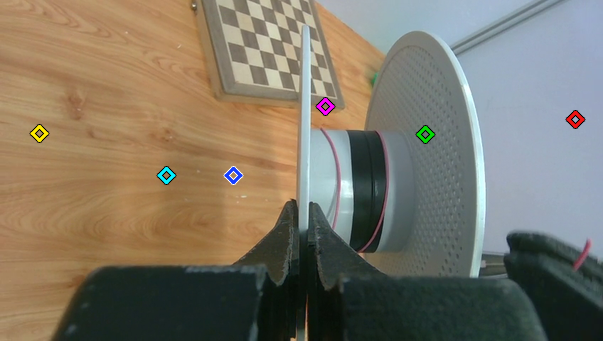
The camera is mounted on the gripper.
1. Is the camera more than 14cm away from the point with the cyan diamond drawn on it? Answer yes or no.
yes
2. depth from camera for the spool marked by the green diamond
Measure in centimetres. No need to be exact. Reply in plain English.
The range from the camera to the spool marked by the green diamond is 15cm.
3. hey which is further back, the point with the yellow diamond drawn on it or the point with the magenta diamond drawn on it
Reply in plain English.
Comparing the point with the yellow diamond drawn on it with the point with the magenta diamond drawn on it, the object at greater depth is the point with the magenta diamond drawn on it.
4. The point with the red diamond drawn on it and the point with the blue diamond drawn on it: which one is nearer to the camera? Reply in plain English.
The point with the red diamond drawn on it and the point with the blue diamond drawn on it differ in depth, and the closer of them is the point with the blue diamond drawn on it.
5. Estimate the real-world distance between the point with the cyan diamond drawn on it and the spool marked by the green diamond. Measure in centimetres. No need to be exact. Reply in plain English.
The direct distance between the point with the cyan diamond drawn on it and the spool marked by the green diamond works out to 29cm.
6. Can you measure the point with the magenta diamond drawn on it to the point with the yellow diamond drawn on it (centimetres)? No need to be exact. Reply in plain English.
As the crow flies, the point with the magenta diamond drawn on it to the point with the yellow diamond drawn on it is 42cm.
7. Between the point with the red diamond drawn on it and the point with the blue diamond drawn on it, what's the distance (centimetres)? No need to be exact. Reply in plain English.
The straight-line distance between the point with the red diamond drawn on it and the point with the blue diamond drawn on it is 78cm.
